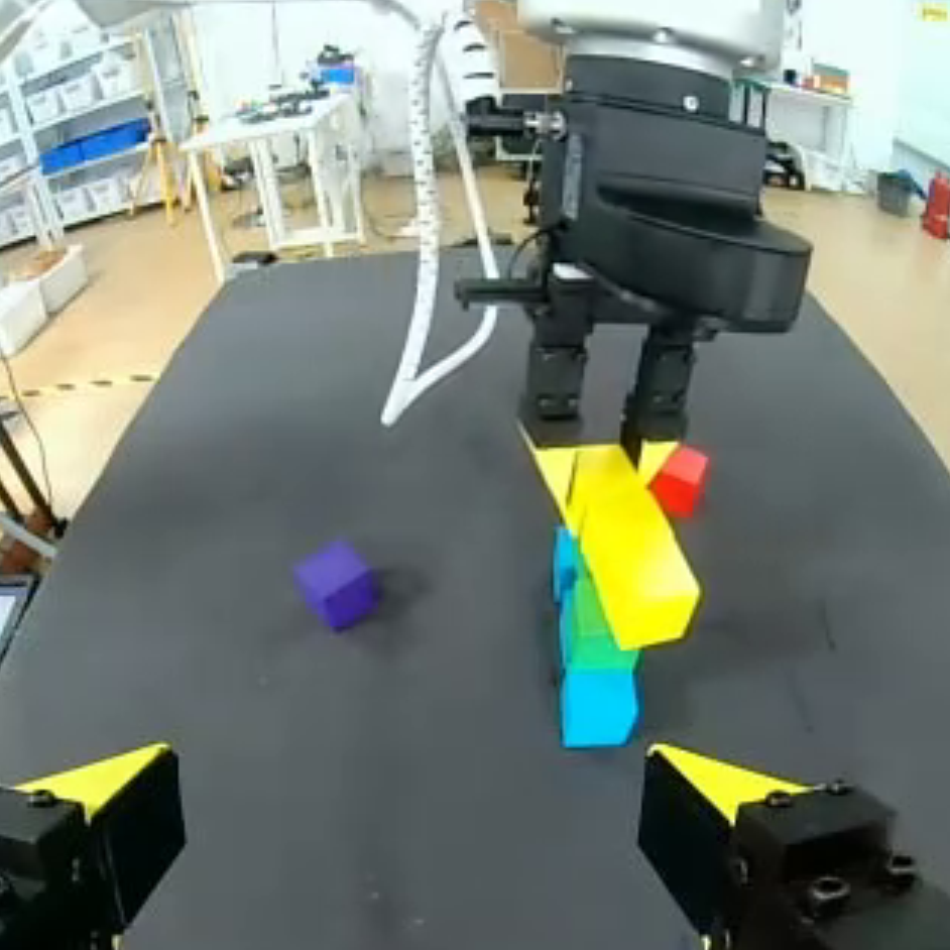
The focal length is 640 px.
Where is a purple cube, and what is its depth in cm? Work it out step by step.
Position in the image: (337, 582)
Opposite edges: (316, 558), (365, 616)
Apparent size = sqrt((365 - 316)^2 + (616 - 558)^2) = 76 px
Physical size: about 4.1 cm
Depth = focal length * physical size / apparent size = 640 * 4.1 / 76 = 34.5 cm
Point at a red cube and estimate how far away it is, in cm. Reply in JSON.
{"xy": [679, 479], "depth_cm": 37.0}
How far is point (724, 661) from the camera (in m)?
0.307
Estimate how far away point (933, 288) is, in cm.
231.5
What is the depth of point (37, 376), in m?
2.192
